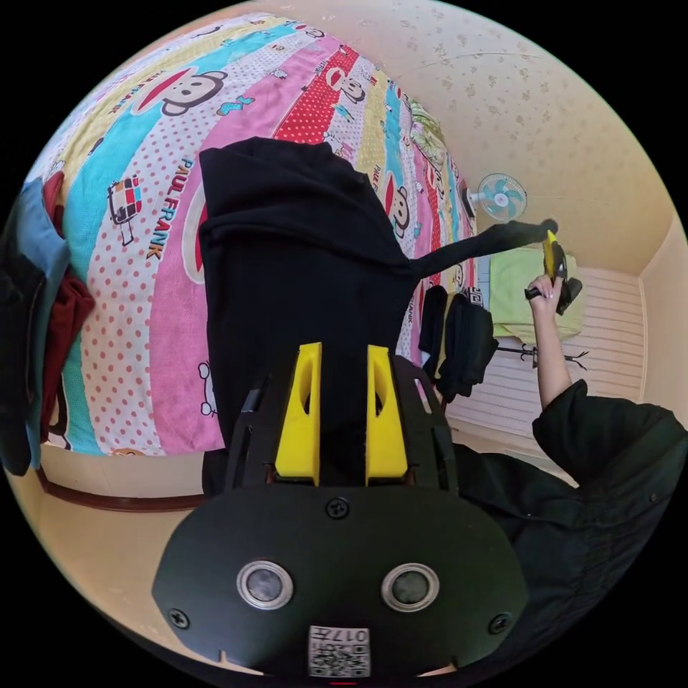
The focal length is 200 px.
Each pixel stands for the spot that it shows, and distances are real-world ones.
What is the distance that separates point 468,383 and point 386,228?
21.92 inches

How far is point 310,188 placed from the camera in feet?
0.859

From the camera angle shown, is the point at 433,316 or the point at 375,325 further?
the point at 433,316

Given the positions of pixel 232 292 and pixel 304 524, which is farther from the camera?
pixel 232 292

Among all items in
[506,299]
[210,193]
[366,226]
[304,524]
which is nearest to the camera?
[304,524]

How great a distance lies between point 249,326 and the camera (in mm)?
265

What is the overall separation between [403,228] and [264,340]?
20.95 inches

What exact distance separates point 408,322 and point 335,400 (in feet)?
1.159

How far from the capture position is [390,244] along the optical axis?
42.8 centimetres

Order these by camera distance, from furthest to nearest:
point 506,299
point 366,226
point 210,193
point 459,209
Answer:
point 506,299 > point 459,209 > point 366,226 > point 210,193

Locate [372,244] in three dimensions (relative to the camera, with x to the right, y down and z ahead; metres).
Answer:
(0.054, -0.223, 0.387)

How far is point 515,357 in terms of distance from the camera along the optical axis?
1851 millimetres

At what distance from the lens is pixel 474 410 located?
2286 millimetres

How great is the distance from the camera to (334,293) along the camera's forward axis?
1.130ft

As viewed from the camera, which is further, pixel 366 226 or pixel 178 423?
pixel 366 226

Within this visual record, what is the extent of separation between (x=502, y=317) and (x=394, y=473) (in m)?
2.307

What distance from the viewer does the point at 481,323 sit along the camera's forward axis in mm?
565

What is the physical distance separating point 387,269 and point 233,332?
33.7 centimetres

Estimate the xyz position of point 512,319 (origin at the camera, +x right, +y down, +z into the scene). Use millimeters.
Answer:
(1681, -321, 1624)

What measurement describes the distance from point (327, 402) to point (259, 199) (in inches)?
13.79

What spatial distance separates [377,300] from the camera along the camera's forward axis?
417 mm

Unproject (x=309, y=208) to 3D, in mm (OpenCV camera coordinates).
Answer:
(-60, -233, 280)

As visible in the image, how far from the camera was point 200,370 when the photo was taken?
226mm
